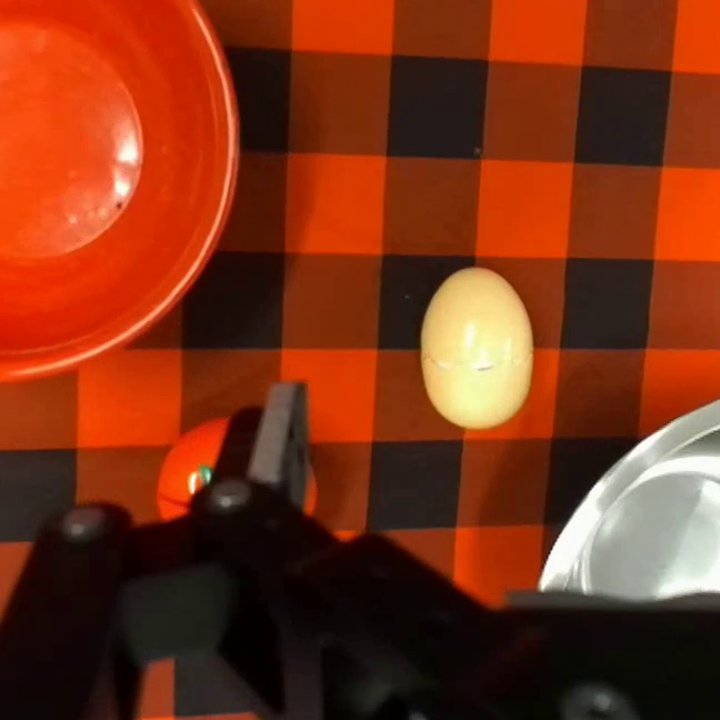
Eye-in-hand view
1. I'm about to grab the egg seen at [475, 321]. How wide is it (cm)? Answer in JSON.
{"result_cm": 4.2}
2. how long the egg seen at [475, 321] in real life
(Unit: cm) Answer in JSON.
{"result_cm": 6.2}
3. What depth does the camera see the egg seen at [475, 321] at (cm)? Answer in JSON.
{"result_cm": 30.7}
